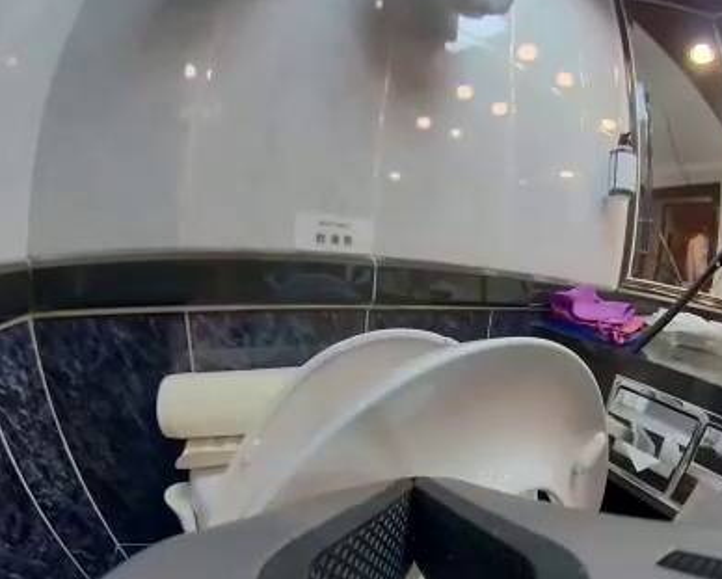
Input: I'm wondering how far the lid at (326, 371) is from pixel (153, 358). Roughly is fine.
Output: around 274 millimeters
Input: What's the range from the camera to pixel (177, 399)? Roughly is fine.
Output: around 266 millimeters
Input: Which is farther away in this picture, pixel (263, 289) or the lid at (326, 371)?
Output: pixel (263, 289)
